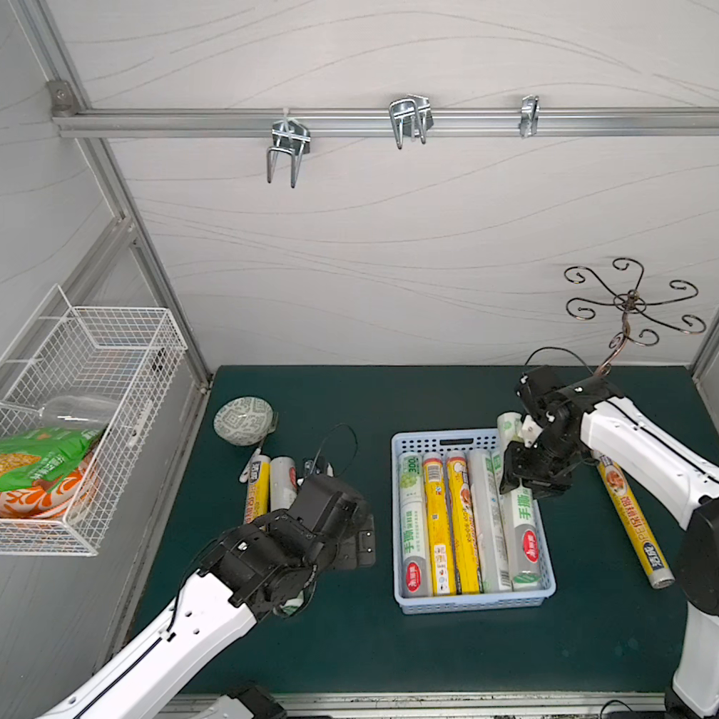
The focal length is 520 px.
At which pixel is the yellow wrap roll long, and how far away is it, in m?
(437, 504), 0.963 m
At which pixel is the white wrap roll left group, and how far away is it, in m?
(483, 485), 0.981 m
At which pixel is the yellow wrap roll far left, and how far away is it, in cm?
(259, 468), 101.3 cm
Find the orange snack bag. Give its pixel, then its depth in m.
(46, 498), 0.635 m
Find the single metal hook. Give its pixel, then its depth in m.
(528, 126), 0.797 m
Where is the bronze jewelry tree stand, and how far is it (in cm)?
(629, 302), 90.4 cm
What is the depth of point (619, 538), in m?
0.96
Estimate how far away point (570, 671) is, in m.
0.82
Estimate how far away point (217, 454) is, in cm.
107.0
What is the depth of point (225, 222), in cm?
97.9
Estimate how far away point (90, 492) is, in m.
0.59
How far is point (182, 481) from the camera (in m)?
1.04
